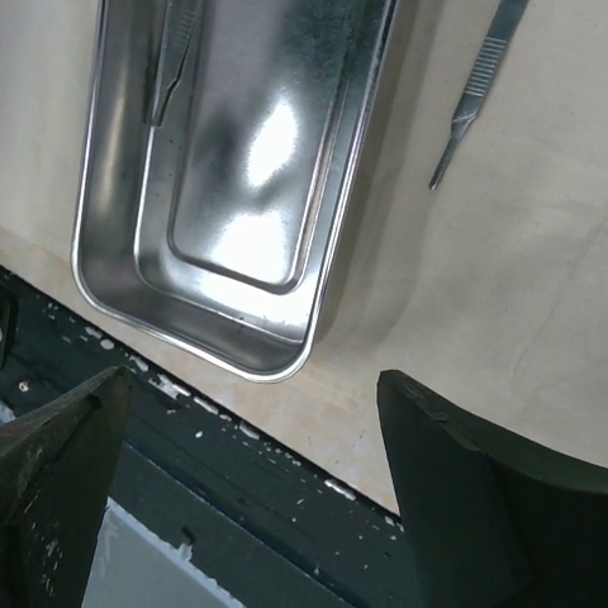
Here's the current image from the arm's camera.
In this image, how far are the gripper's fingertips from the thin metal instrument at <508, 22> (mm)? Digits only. 182
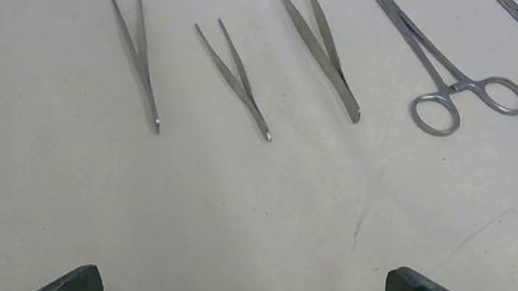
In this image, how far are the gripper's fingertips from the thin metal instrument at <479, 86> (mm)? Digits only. 207
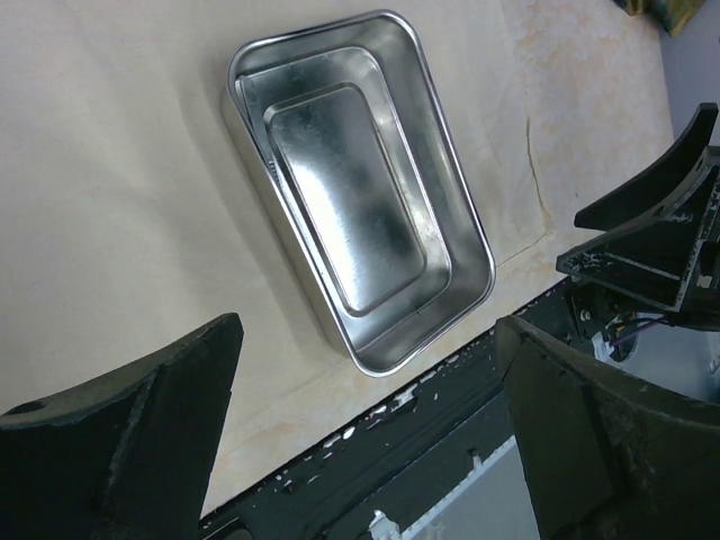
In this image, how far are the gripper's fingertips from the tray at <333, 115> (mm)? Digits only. 239
